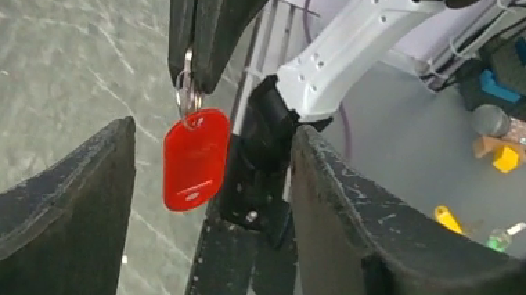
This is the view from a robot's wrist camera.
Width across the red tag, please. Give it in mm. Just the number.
21
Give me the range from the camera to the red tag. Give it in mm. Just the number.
186
